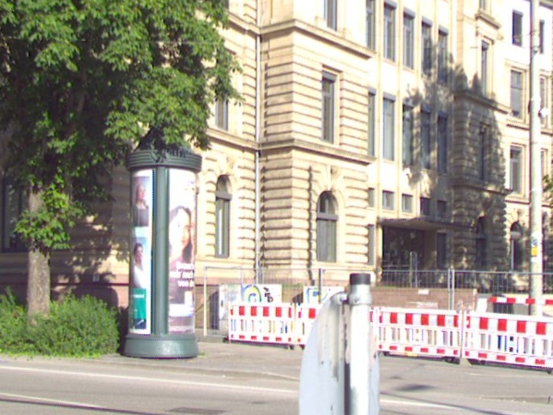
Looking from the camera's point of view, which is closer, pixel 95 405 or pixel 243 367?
pixel 95 405

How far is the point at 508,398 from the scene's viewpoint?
1286 cm

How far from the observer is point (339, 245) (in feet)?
117

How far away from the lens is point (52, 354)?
18051mm

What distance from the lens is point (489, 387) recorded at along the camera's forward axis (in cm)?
1413

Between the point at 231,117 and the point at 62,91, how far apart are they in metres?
15.0

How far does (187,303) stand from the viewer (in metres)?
18.3

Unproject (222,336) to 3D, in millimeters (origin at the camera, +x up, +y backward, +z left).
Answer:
(-3754, -25441, 1645)

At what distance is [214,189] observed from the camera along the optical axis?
31.2m

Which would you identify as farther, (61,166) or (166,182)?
(61,166)

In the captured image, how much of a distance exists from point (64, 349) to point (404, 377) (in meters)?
7.48

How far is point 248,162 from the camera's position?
3357 centimetres

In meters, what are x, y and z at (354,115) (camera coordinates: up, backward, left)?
(3.73, -36.76, -3.24)

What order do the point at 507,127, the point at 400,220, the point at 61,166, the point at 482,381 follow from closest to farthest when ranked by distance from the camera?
the point at 482,381, the point at 61,166, the point at 400,220, the point at 507,127

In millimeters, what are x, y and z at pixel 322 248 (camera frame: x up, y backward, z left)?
(-1626, -35016, -1851)

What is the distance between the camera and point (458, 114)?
148ft

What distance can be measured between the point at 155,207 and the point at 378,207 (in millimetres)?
21965

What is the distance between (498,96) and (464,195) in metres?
7.22

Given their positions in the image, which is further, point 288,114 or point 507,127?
point 507,127

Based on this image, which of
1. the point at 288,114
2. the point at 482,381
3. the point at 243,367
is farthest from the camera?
the point at 288,114

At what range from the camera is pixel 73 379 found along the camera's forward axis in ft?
47.4

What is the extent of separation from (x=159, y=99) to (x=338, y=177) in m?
17.8

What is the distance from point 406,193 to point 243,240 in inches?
448
